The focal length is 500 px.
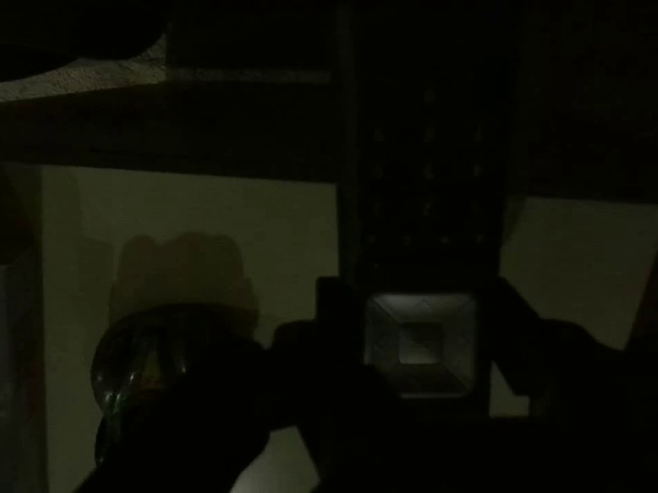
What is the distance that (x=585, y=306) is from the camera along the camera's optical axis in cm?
23.5

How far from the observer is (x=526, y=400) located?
247 mm

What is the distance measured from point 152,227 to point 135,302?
3.6cm

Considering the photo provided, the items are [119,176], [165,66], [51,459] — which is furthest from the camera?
[165,66]

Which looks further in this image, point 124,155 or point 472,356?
point 124,155

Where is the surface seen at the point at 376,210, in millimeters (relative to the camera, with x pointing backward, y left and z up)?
(-131, -12, 9)

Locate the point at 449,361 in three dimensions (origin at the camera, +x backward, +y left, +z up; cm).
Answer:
(-14.3, -3.4, -3.3)

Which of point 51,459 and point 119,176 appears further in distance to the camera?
point 51,459

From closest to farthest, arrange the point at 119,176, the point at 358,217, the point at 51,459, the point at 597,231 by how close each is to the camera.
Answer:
the point at 358,217 → the point at 119,176 → the point at 597,231 → the point at 51,459

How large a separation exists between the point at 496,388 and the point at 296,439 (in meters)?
0.10

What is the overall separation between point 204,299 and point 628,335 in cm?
20.0

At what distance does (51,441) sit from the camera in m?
0.24

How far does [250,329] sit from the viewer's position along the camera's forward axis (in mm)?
228

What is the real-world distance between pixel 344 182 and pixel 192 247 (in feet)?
0.34

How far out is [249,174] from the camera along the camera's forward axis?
20.4cm

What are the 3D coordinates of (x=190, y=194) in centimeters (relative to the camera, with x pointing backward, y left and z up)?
(-20.6, 5.7, 2.2)

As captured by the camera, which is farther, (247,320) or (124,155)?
(247,320)

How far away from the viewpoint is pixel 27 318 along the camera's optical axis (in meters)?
0.21

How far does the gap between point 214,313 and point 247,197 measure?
0.06 m

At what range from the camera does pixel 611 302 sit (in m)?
0.23

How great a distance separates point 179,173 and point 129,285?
0.182 ft

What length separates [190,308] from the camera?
0.22 m

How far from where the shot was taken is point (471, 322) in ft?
0.46
